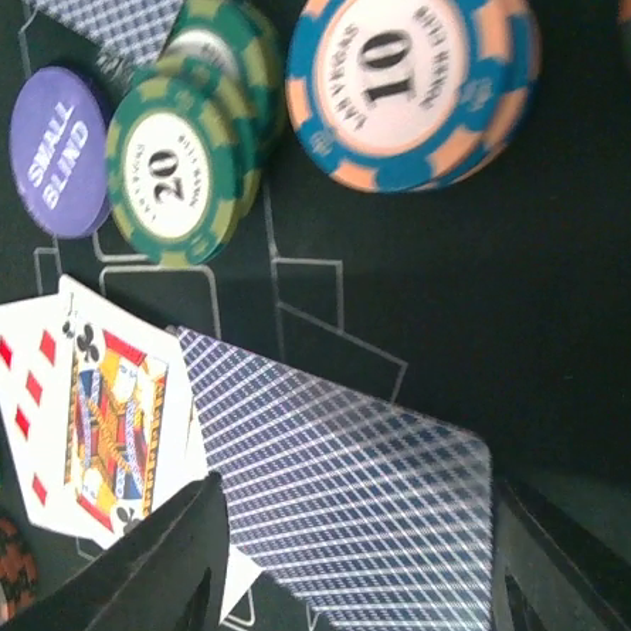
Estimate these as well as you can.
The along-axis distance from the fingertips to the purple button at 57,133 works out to 8.8 centimeters.
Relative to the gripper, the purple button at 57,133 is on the left.
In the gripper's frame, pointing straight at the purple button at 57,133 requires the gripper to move up.
